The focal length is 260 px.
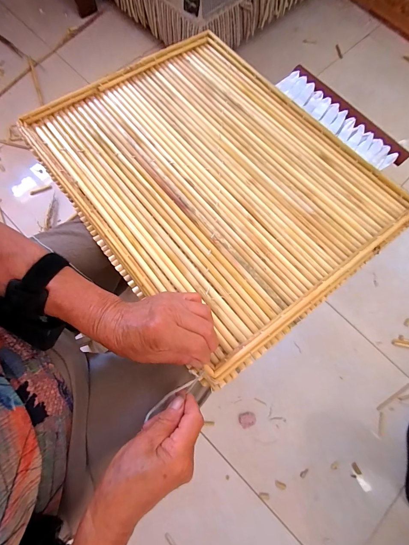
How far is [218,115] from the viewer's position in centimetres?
41.9

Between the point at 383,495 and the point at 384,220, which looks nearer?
the point at 384,220

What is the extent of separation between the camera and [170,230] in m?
0.35

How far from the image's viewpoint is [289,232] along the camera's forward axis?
1.155 ft

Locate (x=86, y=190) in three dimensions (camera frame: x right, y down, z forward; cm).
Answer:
(-16.6, -11.5, 37.1)

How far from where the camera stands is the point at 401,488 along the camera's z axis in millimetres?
631

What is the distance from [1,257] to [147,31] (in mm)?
1135

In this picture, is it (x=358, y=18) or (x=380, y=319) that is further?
(x=358, y=18)

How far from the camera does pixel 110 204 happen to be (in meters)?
0.36

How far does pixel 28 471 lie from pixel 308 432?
0.65 meters

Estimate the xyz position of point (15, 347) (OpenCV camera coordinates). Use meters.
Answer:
(-0.211, 0.084, 0.290)

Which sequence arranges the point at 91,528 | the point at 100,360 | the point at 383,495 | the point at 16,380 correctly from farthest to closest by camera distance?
the point at 383,495, the point at 100,360, the point at 16,380, the point at 91,528

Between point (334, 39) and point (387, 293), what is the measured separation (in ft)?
2.99

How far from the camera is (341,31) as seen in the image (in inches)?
38.27

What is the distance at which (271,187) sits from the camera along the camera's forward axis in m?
0.37

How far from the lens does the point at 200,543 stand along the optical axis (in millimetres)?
584

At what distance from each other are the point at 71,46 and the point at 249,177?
1.06 m

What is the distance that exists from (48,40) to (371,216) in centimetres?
145.7

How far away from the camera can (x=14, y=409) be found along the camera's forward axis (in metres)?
0.24

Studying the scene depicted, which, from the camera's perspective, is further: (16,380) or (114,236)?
(114,236)

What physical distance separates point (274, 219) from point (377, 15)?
1.23 metres

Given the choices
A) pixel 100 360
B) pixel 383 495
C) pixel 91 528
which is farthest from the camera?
pixel 383 495

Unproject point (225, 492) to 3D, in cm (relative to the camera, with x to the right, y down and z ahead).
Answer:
(4.9, 52.4, 61.6)
